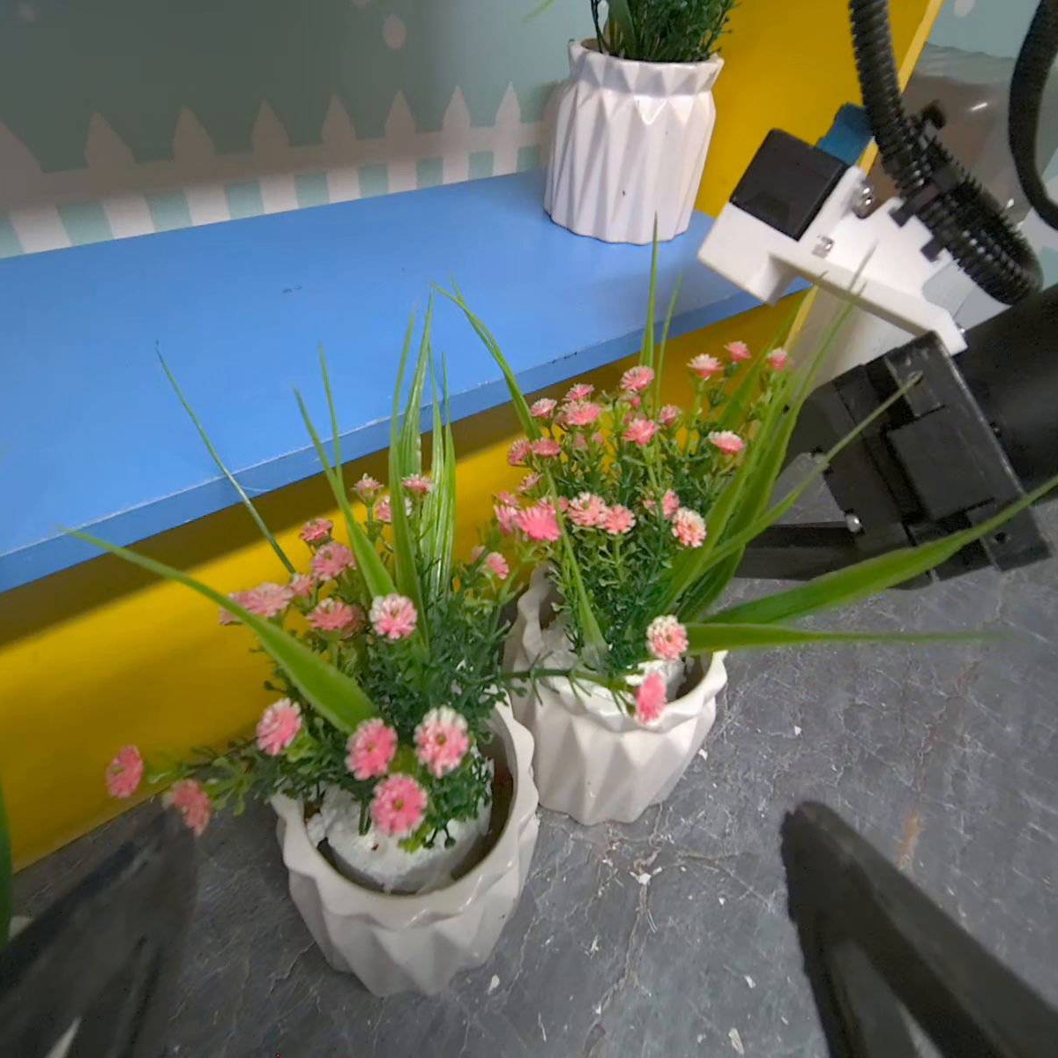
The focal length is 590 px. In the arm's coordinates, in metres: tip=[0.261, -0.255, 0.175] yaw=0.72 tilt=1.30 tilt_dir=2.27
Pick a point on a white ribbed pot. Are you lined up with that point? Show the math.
White ribbed pot: at (633, 112)
Where the gripper would land if lowered straight down: (454, 1041)
Error right in the image ≈ 0.074 m
Error up in the image ≈ 0.317 m
Image right, in the arm's axes = (cos(yaw), sin(yaw)) = (cos(0.72), sin(0.72)) = (0.752, 0.659)
Image up, in the arm's axes = (-sin(yaw), cos(yaw)) = (-0.659, 0.752)
Move = error right × image right + error up × image up = 0.074 × (0.752, 0.659) + 0.317 × (-0.659, 0.752) = (-0.153, 0.287) m
Goal = tip + move = (0.261, -0.255) + (-0.153, 0.287) = (0.108, 0.032) m
Length of the move = √((-0.153)² + 0.287²) = 0.325 m
Lined up (within 0.02 m)? 0.325 ≥ 0.02, so no
